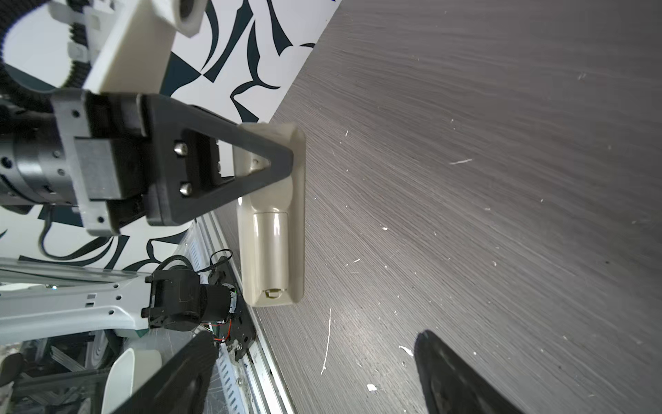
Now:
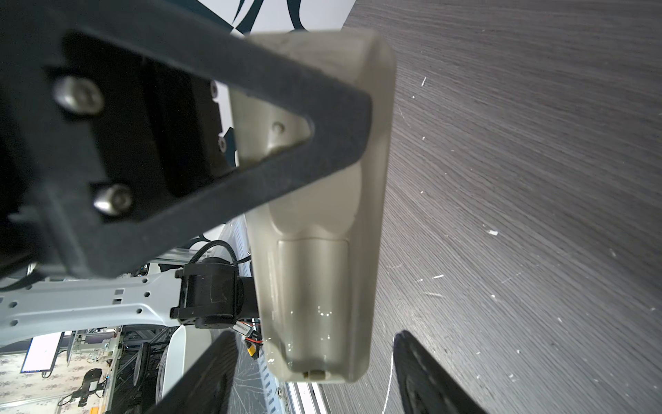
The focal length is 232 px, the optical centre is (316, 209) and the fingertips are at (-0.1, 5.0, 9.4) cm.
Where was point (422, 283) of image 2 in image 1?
[347, 266]
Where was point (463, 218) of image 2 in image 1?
[370, 221]
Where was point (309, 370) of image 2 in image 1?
[269, 290]
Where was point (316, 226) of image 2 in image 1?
[271, 206]
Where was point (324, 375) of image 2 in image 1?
[277, 293]
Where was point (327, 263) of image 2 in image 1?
[277, 225]
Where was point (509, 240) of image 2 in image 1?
[392, 232]
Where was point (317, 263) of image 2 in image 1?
[272, 225]
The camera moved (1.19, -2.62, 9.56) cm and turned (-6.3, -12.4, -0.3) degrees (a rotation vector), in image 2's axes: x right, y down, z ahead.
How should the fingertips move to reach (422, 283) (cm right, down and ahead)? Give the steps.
In image 1: (347, 266)
Lens distortion: small
With the camera's turn undone = (347, 266) rotated by (6.3, 12.4, 0.3) degrees = (399, 242)
Shift in y = 242 - 283 = -41 px
Pixels from centre = 242 - 209 = 33 px
Depth = (focal length · move down - pixels from centre · move ahead) / shift = (232 · (-2.62) - 33 · 9.56) / (-41) = (-607.84 - 315.48) / (-41) = -923.32 / (-41) = 22.5 cm
Right of the camera ≈ 10.4 cm
Down from the camera ≈ 6.7 cm
From the fingertips = (right, down, depth) - fingertips = (10.4, 6.7, 22.5) - (-0.1, 5.0, 9.4) = (10.5, 1.7, 13.1) cm
Between the fingers? no
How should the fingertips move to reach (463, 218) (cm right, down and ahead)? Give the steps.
In image 1: (370, 221)
Lens distortion: small
With the camera's turn undone = (370, 221) rotated by (6.3, 12.4, 0.3) degrees = (427, 196)
Shift in x = 427 - 463 = -36 px
Pixels from centre = 427 - 316 = 111 px
Depth = (focal length · move right - pixels from centre · move ahead) / shift = (232 · 1.19 - 111 · 9.56) / (-36) = (276.08 - 1061.16) / (-36) = -785.08 / (-36) = 21.8 cm
Right of the camera ≈ 14.0 cm
Down from the camera ≈ 0.8 cm
From the fingertips = (right, down, depth) - fingertips = (14.0, 0.8, 21.8) - (-0.1, 5.0, 9.4) = (14.1, -4.2, 12.4) cm
Between the fingers? no
